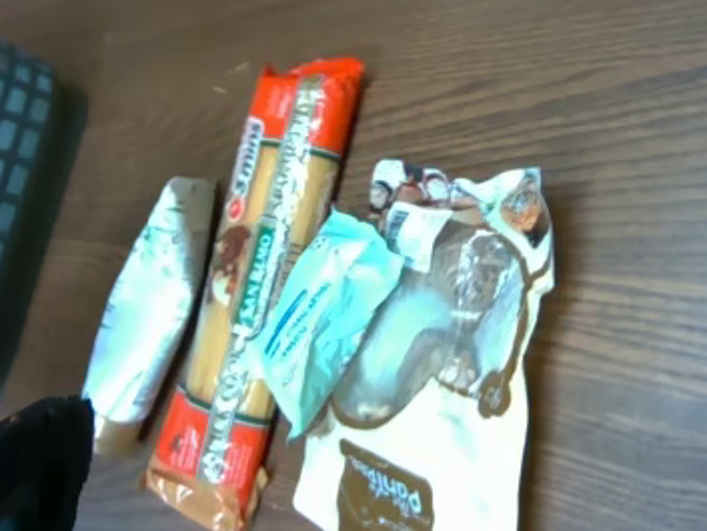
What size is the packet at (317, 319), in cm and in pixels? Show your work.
True size ≈ 11.4 cm
Edges: (273, 395), (373, 228)
Apparent size = √((373 − 273)² + (395 − 228)²) = 195 px
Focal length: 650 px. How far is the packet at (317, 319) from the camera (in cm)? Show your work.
Depth = focal length × true size ÷ apparent size = 650 × 11.4 ÷ 195 = 38.0 cm
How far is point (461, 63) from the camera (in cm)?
42.4
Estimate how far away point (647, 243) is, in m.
0.330
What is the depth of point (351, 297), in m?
0.374
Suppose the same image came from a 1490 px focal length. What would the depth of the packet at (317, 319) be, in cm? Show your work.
Depth = focal length × true size ÷ apparent size = 1490 × 11.4 ÷ 195 = 87.1 cm
